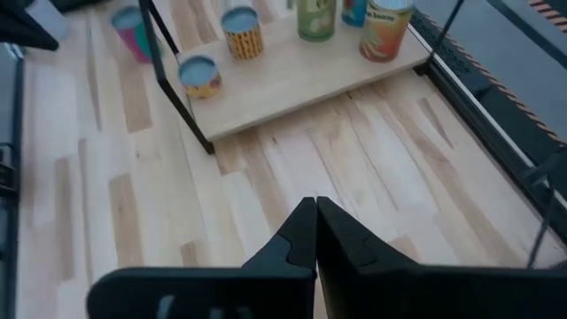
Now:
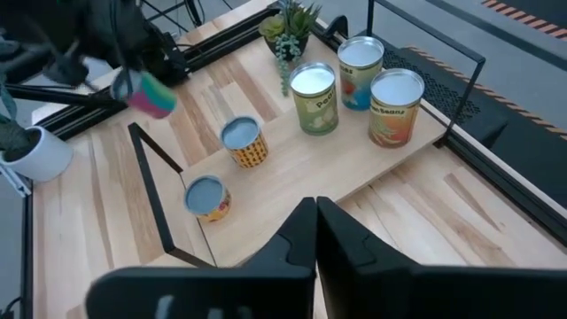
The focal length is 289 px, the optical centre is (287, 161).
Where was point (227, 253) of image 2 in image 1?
[212, 127]
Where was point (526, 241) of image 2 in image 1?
[472, 159]
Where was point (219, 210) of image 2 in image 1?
[209, 87]
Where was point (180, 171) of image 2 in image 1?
[176, 52]
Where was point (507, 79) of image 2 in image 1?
[506, 61]
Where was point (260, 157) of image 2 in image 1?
[255, 50]
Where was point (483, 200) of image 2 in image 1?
[446, 123]
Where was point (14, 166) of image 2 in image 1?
hidden
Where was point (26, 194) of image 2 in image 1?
[18, 57]
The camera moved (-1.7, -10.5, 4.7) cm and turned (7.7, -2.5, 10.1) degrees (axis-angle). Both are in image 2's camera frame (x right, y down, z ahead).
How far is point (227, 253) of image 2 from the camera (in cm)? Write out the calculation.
Match in image 1: (212, 127)
Lens distortion: small
With the camera's turn undone = (212, 127) rotated by (-7.7, 2.5, -10.1) degrees = (224, 178)
Disparity in y = 178 - 253 = -75 px
Pixels from centre = 178 - 161 = 17 px
Depth = (focal length · move down - pixels from centre · move ahead) / disparity = (289 · (-10.5) - 17 · 4.7) / (-75) = (-3034.5 - 79.9) / (-75) = -3114.4 / (-75) = 41.5 cm
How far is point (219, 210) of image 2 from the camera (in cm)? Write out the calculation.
Match in image 1: (209, 87)
Lens distortion: small
With the camera's turn undone = (209, 87) rotated by (-7.7, 2.5, -10.1) degrees = (216, 141)
Disparity in y = 141 - 210 = -69 px
Pixels from centre = 141 - 161 = -20 px
Depth = (focal length · move down - pixels from centre · move ahead) / disparity = (289 · (-10.5) - (-20) · 4.7) / (-69) = (-3034.5 - (-94)) / (-69) = -2940.5 / (-69) = 42.6 cm
